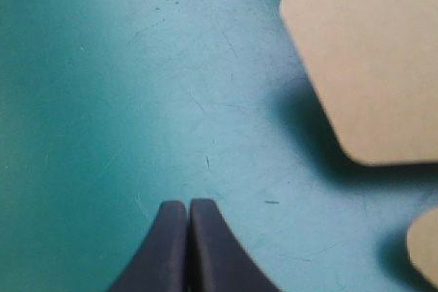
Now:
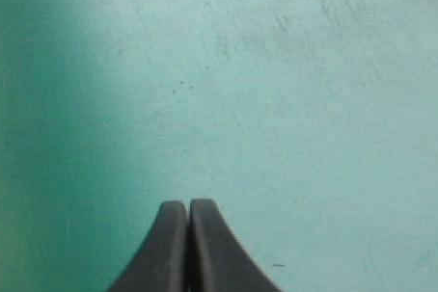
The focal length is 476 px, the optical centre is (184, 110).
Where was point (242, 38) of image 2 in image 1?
out of view
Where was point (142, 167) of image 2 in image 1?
[124, 96]
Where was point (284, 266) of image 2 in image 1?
[277, 203]
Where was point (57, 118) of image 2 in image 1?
[27, 40]
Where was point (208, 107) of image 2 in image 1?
[197, 26]
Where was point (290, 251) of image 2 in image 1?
[285, 187]
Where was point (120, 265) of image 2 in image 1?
[104, 204]
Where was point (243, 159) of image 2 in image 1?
[236, 87]
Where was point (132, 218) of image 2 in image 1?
[115, 153]
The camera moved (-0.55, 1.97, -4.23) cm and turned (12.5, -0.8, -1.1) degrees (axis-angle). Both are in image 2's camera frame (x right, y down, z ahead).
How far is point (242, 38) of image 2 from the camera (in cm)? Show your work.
Match in image 1: out of view, so can't triangulate
Estimated depth ≈ 47.6 cm
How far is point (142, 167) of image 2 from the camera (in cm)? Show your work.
Match in image 1: (124, 96)
Lens distortion: small
Corrected for the turn = (124, 96) rotated by (-12.5, 0.8, 1.1) degrees = (129, 200)
Disparity in y = 200 - 167 = 33 px
Pixels from centre = 200 - 110 = 90 px
Depth = (focal length · move down - pixels from centre · move ahead) / disparity = (476 · 1.97 - 90 · (-4.23)) / 33 = (937.72 - (-380.7)) / 33 = 1318.42 / 33 = 40.0 cm
